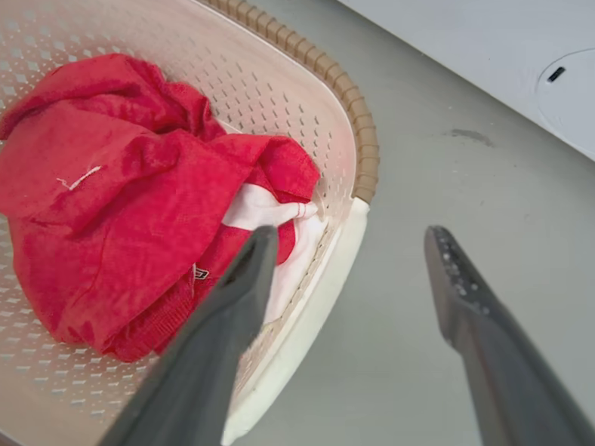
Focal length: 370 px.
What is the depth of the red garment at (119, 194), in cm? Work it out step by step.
Actual size ≈ 20.1 cm
Edges: (24, 291), (208, 105)
Apparent size = √((208 - 24)² + (291 - 105)²) = 262 px
Depth = focal length · actual size / apparent size = 370 · 20.1 / 262 = 28.4 cm
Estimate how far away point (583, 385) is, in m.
0.316
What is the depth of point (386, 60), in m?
0.380
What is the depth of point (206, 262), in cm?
29.8
